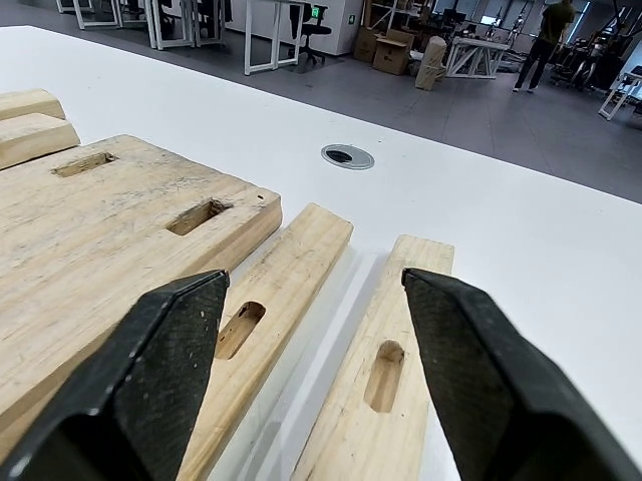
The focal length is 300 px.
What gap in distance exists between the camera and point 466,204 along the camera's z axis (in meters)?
0.288

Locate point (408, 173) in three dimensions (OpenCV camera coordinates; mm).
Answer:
(95, -90, 320)

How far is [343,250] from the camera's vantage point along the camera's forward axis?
0.649ft

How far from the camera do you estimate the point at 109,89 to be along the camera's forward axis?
36.3 centimetres

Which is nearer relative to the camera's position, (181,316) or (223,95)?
(181,316)

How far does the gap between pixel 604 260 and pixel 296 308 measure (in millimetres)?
273

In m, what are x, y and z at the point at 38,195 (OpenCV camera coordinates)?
(-0.148, -0.034, 0.160)

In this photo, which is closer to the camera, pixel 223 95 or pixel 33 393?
pixel 33 393

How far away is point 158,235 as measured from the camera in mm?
152

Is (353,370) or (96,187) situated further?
(96,187)

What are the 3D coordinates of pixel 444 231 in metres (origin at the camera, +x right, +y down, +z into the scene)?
(0.103, -0.022, 0.248)

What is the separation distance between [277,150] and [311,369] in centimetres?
24.0

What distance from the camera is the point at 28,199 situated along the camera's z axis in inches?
6.18

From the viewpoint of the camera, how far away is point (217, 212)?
0.188 meters

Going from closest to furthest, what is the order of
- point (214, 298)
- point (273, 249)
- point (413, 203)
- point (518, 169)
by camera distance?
point (214, 298) < point (273, 249) < point (413, 203) < point (518, 169)

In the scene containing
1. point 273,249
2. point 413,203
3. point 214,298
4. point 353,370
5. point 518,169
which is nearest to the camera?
point 214,298

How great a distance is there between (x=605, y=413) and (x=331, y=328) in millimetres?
140

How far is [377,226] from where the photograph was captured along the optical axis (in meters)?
0.238

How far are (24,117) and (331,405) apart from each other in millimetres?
309

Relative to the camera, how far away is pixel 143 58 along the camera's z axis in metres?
0.483

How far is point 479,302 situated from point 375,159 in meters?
0.291

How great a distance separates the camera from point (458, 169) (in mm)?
346

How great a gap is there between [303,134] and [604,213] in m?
0.334
